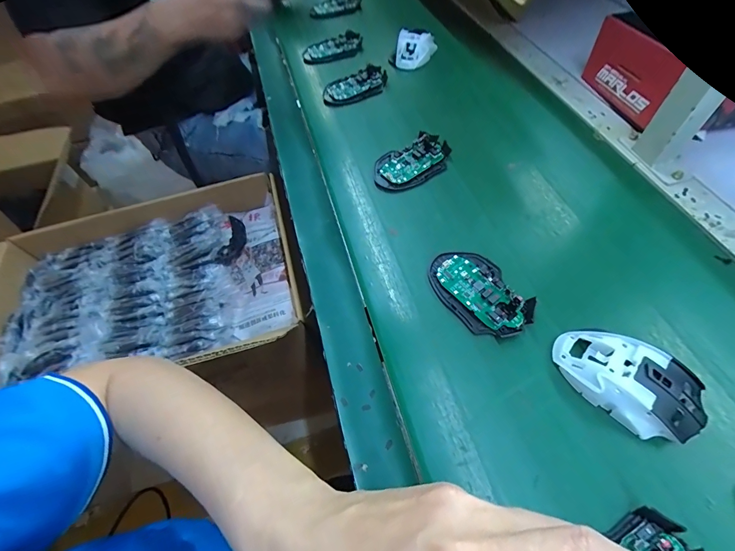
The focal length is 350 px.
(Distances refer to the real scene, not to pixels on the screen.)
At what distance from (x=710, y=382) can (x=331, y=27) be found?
0.82 meters

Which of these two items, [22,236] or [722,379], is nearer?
[722,379]

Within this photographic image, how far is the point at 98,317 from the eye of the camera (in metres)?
0.62

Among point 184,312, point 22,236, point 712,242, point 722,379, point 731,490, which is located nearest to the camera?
point 731,490

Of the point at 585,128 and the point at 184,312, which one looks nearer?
the point at 585,128

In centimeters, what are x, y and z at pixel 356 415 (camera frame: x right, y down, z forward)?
(-1.0, 12.8, 31.5)

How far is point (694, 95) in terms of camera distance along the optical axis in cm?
38.0

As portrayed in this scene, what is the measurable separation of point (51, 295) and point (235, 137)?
494mm

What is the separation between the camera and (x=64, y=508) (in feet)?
0.66

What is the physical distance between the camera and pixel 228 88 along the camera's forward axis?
84.5cm

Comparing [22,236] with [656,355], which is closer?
[656,355]

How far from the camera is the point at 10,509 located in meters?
0.17

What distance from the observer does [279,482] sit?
0.549ft

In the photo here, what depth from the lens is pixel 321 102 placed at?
568mm

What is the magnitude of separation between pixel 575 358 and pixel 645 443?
8.1cm

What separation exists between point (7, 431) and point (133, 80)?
0.61 m

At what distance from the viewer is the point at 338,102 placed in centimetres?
56.7

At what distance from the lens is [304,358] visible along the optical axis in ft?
2.15

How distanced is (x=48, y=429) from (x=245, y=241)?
1.830 ft

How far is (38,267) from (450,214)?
32.76 inches

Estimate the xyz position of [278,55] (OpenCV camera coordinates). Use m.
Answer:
(-0.169, -0.421, 0.662)

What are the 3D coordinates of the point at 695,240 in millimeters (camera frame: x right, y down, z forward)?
(373, -40, 394)

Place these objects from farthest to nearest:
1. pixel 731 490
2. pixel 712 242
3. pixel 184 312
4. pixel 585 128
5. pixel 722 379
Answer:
1. pixel 184 312
2. pixel 585 128
3. pixel 712 242
4. pixel 722 379
5. pixel 731 490
